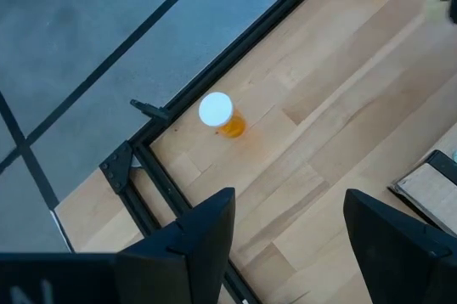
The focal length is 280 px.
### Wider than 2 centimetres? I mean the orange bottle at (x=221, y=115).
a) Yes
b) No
a)

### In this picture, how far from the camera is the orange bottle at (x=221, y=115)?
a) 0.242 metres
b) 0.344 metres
b)

